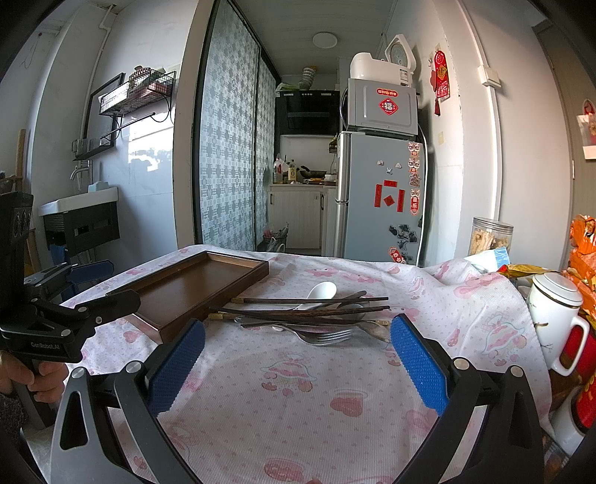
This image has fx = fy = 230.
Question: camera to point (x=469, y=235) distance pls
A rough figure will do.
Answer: Depth: 68 centimeters.

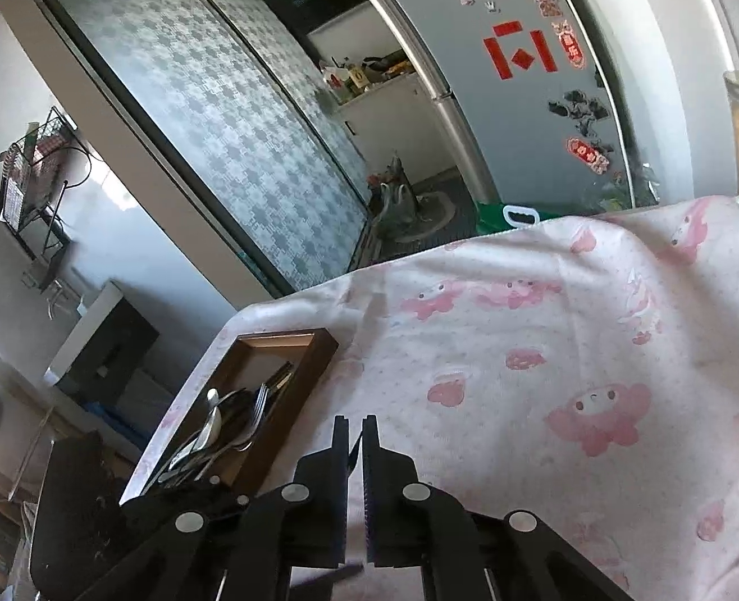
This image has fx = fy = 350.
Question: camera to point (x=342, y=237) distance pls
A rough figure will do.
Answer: Depth: 156 centimeters.

